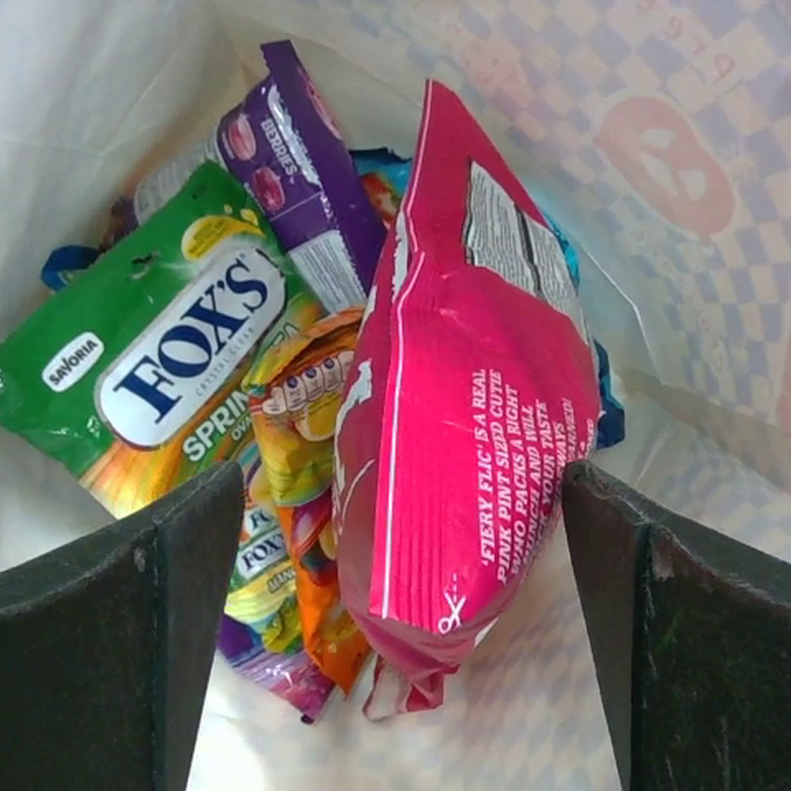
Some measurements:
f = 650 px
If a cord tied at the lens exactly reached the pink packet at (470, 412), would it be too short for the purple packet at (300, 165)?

yes

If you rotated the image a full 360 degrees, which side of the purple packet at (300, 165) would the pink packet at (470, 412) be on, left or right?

right

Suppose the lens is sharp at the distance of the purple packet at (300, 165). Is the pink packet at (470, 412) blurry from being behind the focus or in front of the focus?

in front of the focus

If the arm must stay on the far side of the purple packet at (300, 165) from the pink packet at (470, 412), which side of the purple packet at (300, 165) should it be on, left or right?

left

